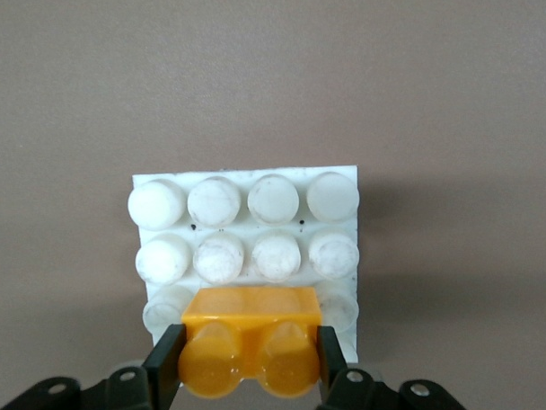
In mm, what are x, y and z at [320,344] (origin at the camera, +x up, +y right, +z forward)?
(-57, 19, 139)

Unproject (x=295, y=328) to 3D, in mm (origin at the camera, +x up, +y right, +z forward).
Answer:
(-52, 10, 146)

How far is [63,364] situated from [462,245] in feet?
0.877

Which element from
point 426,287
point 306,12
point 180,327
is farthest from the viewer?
point 426,287

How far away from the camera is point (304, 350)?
0.453ft

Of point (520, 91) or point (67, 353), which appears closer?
point (520, 91)

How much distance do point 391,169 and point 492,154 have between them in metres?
0.058

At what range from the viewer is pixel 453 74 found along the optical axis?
0.632 ft

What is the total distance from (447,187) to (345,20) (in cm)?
11.1

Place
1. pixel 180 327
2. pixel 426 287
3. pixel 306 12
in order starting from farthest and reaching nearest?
1. pixel 426 287
2. pixel 306 12
3. pixel 180 327

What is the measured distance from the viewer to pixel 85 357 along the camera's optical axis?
0.226m

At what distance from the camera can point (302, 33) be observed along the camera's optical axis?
0.622 ft

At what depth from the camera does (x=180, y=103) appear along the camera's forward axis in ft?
0.646

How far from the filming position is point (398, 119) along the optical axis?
197 millimetres

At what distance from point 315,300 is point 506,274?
13.3cm

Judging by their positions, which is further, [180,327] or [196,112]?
[196,112]

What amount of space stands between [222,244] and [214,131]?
64 mm

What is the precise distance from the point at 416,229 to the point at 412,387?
120 mm

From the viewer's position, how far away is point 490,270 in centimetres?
21.3

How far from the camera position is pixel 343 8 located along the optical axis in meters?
0.187

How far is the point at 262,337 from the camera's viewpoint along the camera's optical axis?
149 mm

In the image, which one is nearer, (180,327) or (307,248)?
(180,327)

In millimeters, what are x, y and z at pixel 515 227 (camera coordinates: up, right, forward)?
(-14, 146, 208)
